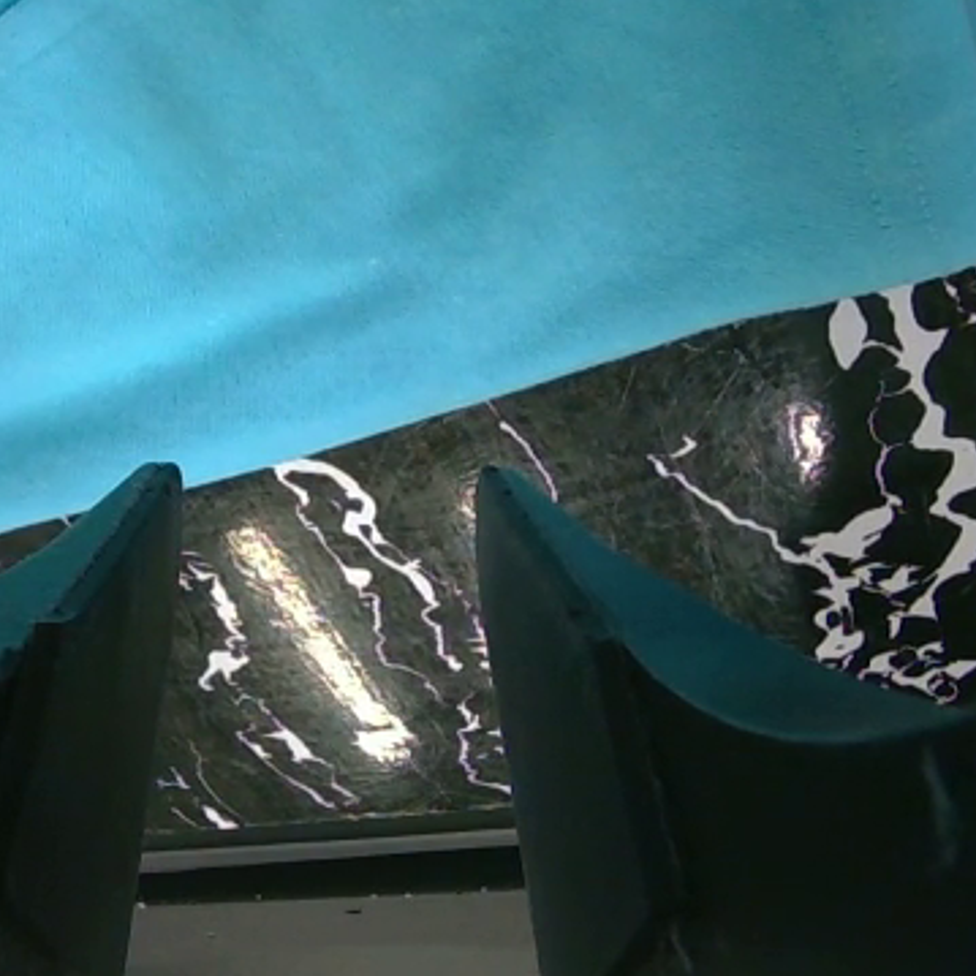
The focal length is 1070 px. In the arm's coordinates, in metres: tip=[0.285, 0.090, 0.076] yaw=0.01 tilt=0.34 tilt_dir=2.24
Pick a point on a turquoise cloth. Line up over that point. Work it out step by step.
Turquoise cloth: at (4, 96)
Going straight down, the gripper lands at: (399, 264)
Error right in the picture ~ -0.073 m
Error up in the picture ~ 0.029 m
Picture right, in the arm's axes = (cos(yaw), sin(yaw)) = (cos(0.01), sin(0.01)) = (1.000, 0.010)
Picture up, in the arm's axes = (-sin(yaw), cos(yaw)) = (-0.010, 1.000)
Move = error right * picture right + error up * picture up = -0.073 * (1.000, 0.010) + 0.029 * (-0.010, 1.000) = (-0.073, 0.028) m
Target = tip + move = (0.285, 0.090) + (-0.073, 0.028) = (0.212, 0.118) m
Length of the move = sqrt((-0.073)**2 + 0.028**2) = 0.078 m
Lined up already (within 0.02 m)? 0.078 >= 0.02, so no
